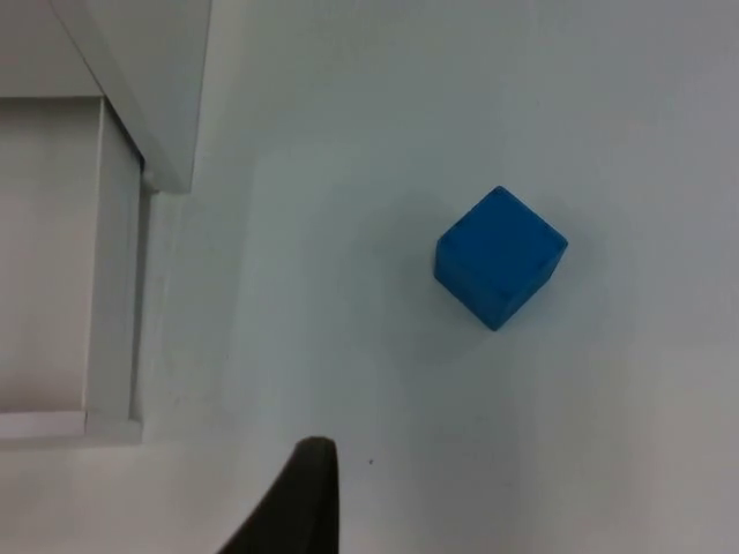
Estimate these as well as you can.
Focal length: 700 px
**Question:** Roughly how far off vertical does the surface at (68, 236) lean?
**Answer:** 90°

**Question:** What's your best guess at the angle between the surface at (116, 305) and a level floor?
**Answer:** 87°

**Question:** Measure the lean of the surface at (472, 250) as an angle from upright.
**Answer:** 89°

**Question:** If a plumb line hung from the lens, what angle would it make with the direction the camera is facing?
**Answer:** 24°

